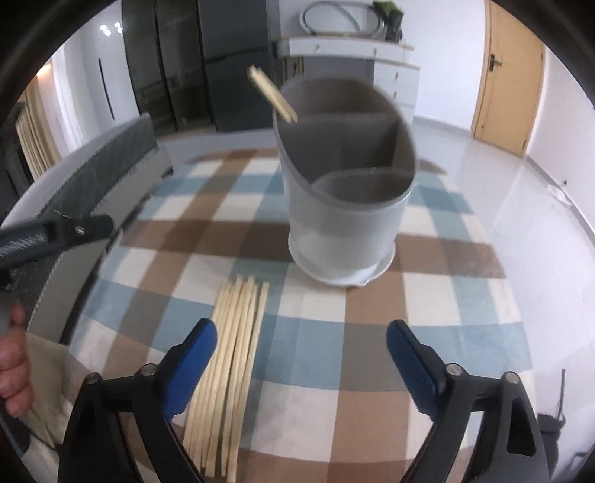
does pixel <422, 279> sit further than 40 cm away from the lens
nope
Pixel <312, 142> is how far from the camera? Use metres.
roughly 0.171 m
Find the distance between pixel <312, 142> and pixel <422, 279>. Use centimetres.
roughly 18.3 cm
